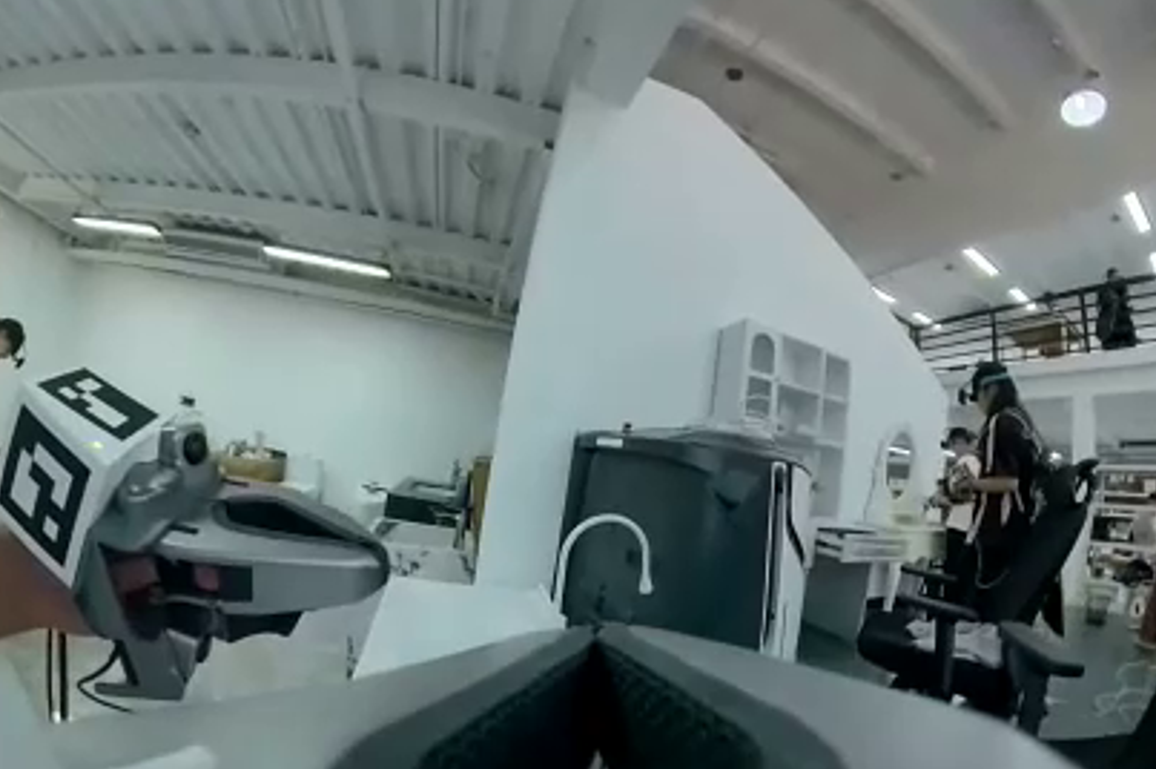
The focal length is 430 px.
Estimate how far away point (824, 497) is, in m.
2.632
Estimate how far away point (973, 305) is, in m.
4.876
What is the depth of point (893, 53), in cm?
361.9
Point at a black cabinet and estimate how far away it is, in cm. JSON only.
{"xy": [669, 526], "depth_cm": 105.8}
